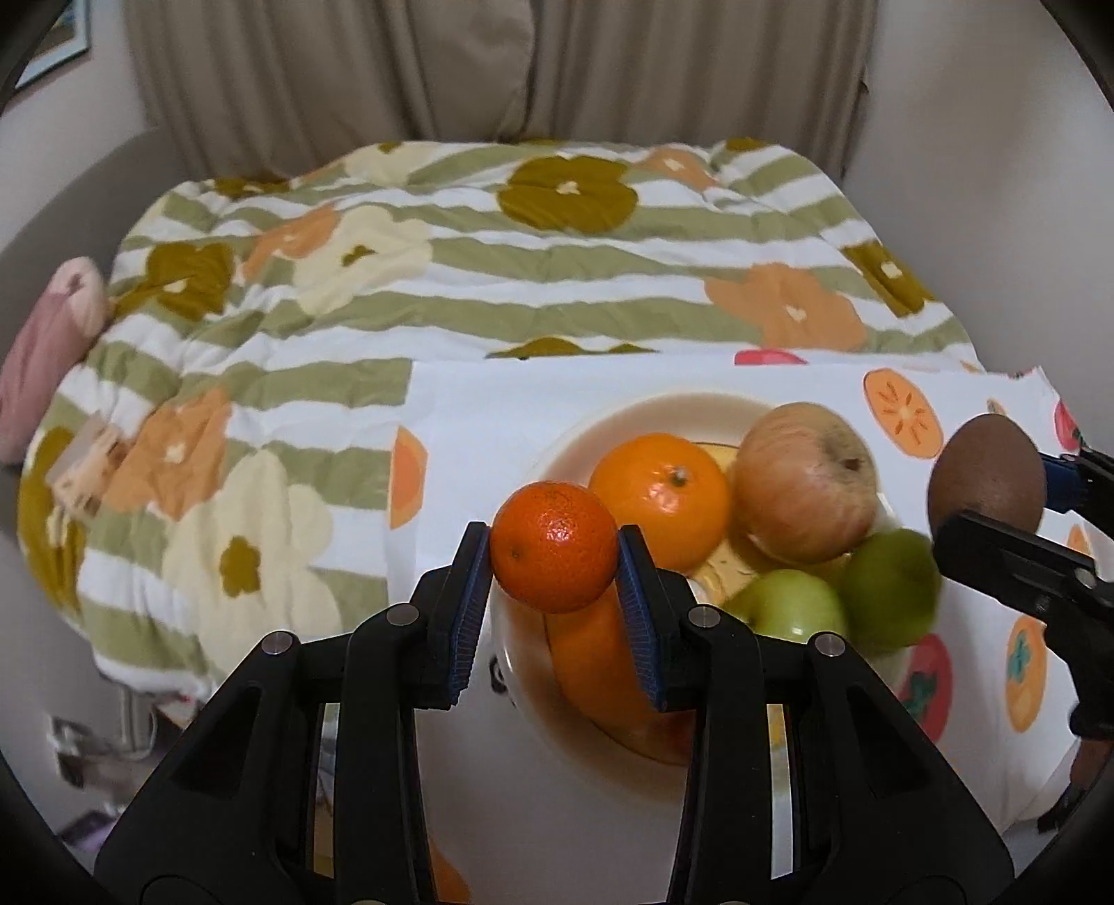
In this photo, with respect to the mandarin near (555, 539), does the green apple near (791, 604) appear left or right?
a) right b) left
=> a
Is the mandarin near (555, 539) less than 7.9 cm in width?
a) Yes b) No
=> a
